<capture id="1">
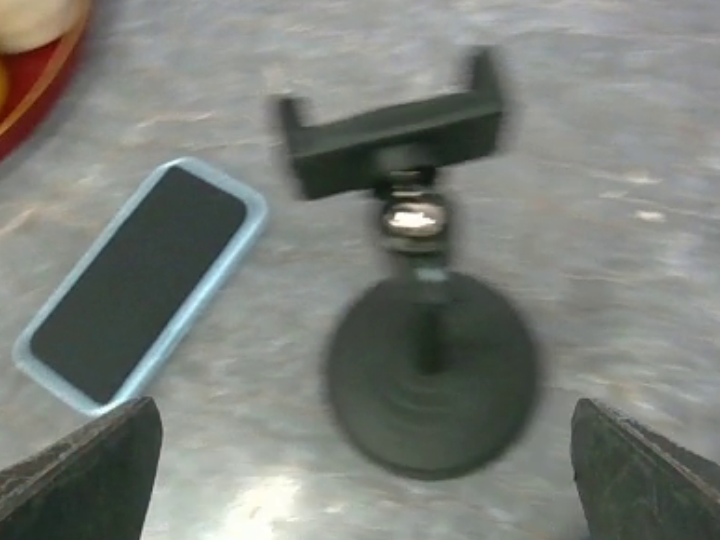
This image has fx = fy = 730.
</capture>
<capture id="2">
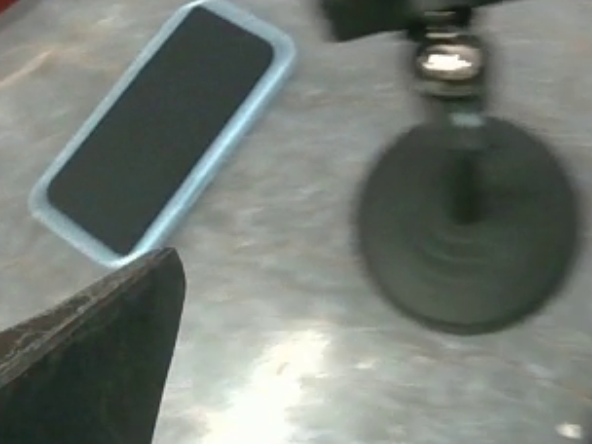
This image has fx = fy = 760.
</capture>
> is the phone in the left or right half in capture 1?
Left
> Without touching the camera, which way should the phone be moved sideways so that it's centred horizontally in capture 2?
Right
